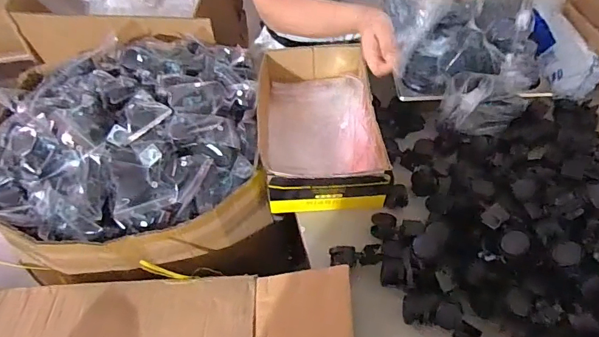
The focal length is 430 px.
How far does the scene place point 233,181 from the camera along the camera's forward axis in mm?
784

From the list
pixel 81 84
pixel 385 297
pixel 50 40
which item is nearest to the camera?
pixel 385 297

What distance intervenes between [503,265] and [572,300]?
0.322 feet

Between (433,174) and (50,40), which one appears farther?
(50,40)

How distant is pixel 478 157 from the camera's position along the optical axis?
0.810 meters

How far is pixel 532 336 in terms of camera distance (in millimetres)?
578

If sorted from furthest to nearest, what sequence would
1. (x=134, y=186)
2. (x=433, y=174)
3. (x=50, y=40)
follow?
(x=50, y=40) > (x=433, y=174) > (x=134, y=186)

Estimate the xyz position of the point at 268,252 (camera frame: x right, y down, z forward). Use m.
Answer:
(-0.070, 0.195, 1.004)

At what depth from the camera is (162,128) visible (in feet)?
2.623

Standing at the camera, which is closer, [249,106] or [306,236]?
[306,236]

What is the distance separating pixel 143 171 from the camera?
738 mm

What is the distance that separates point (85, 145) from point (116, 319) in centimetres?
30.3

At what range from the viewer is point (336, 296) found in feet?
2.113

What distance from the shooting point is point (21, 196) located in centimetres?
74.9

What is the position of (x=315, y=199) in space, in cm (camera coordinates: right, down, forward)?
(2.9, 5.6, 75.9)

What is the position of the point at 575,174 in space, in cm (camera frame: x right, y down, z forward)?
(45.5, 1.1, 68.9)

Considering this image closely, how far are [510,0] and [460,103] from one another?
26.0 cm

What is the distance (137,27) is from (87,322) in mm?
657

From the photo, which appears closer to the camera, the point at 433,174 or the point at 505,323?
the point at 505,323

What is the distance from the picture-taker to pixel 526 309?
0.588 m

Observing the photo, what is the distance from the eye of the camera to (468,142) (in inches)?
32.10

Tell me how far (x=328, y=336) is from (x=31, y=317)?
19.73 inches

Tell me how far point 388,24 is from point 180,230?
48.1 centimetres
